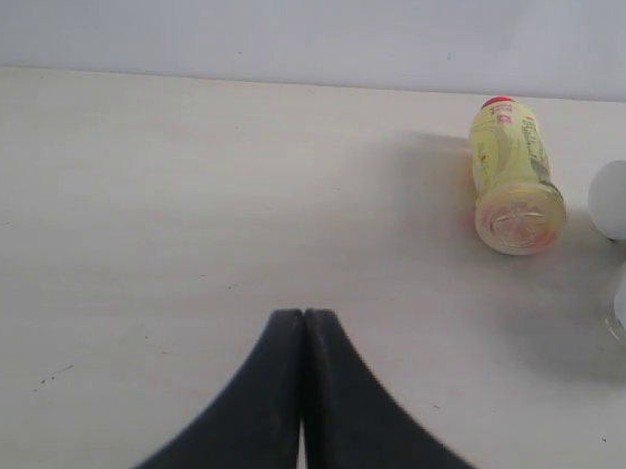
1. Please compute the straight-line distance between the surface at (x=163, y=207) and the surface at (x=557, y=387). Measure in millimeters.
299 millimeters.
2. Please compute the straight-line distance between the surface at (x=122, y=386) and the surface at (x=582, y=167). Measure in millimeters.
459 millimeters.
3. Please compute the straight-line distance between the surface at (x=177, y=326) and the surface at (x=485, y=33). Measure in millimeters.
485 millimeters.
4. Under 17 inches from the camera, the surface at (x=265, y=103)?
No.
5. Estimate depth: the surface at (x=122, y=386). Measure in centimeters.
30.2 centimeters.
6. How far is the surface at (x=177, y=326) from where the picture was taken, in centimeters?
33.8 centimeters.
